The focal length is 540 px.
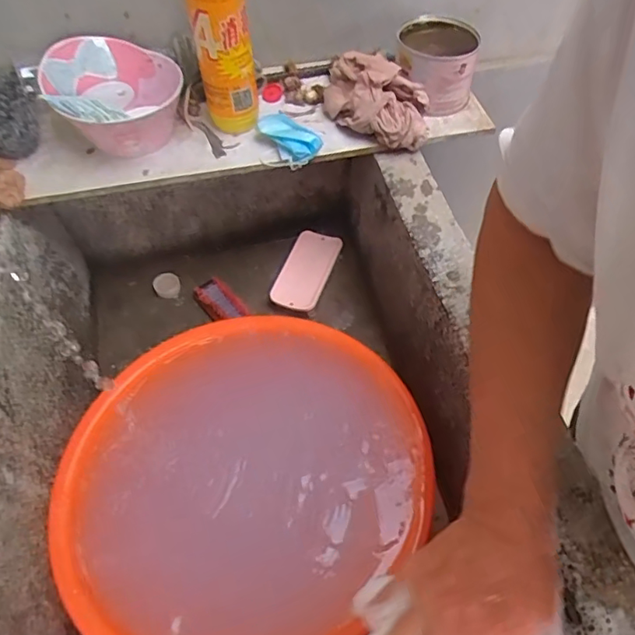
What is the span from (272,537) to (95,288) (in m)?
0.45

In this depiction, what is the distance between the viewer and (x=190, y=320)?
30.24 inches

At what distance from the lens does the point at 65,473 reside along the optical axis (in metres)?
0.55

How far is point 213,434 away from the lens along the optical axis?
568 millimetres

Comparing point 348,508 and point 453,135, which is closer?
point 348,508

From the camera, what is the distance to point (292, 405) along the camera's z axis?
1.886 feet

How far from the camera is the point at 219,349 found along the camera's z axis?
2.019 ft

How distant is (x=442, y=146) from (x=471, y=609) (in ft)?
1.62

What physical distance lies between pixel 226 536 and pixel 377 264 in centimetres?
36.4

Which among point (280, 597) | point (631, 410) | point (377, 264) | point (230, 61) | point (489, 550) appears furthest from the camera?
point (377, 264)

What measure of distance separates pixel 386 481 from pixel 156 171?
0.40 m

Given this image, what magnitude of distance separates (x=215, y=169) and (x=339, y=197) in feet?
0.74

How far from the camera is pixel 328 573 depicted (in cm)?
48.3

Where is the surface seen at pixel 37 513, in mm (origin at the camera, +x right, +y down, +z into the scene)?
(-243, 172, 510)

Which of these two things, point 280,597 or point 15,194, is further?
point 15,194

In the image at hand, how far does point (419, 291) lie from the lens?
56.6cm

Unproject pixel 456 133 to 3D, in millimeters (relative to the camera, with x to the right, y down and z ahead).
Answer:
(167, -221, 634)

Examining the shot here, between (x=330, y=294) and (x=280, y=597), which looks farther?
(x=330, y=294)

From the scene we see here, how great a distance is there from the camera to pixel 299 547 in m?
0.50

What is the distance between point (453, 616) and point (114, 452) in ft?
1.24

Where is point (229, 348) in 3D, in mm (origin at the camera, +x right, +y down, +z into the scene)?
(-95, 34, 617)

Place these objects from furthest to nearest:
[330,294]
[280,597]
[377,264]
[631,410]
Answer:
[330,294] > [377,264] > [280,597] > [631,410]

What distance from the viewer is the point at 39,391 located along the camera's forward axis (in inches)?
22.56
